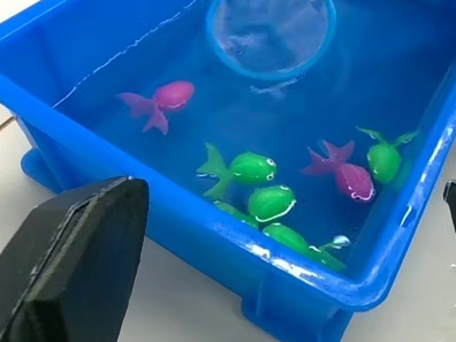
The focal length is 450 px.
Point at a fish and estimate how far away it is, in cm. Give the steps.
Position in the image: (253, 168)
Opposite edges: (198, 169), (266, 182)
Size in the image = sqrt((266 - 198)^2 + (182 - 169)^2) = 69 px
Physical size ≈ 3.5 cm
Depth = focal length * physical size / size in the image = 450 * 3.5 / 69 = 22.8 cm
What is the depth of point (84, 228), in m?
0.07
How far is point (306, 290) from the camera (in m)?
0.14
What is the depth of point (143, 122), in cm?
23.9
